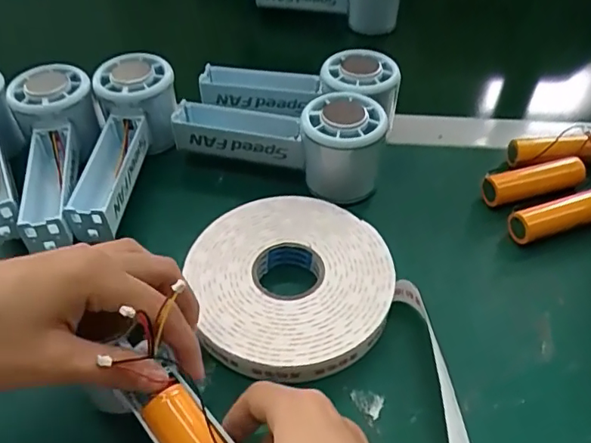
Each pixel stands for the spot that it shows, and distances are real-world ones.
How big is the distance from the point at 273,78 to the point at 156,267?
0.218 meters

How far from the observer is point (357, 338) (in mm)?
297

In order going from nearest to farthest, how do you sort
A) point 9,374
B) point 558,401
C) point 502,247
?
point 9,374 → point 558,401 → point 502,247

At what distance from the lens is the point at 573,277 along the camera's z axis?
13.72 inches

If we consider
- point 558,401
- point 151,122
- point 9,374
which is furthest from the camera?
point 151,122

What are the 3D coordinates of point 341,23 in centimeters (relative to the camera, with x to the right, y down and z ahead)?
(5.1, -21.9, 60.4)

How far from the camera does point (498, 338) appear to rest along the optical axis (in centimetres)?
31.5

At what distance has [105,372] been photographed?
226 millimetres

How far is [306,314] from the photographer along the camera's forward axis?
1.006 ft

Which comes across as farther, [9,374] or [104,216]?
[104,216]

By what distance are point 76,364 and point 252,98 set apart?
0.869ft

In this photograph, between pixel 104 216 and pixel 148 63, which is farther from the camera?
pixel 148 63

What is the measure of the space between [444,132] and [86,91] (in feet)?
0.932

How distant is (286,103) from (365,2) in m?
0.190

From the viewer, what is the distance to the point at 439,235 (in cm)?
36.6

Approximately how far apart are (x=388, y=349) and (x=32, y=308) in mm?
190

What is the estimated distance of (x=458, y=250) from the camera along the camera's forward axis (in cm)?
36.0

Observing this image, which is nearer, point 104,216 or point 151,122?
point 104,216

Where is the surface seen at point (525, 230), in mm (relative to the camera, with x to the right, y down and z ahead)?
(148, 6, 352)

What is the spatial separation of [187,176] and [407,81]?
396mm

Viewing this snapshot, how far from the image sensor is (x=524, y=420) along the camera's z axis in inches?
11.10

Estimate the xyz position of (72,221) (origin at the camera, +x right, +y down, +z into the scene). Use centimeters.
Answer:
(-14.0, 0.0, 34.3)

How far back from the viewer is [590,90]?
30.51 inches
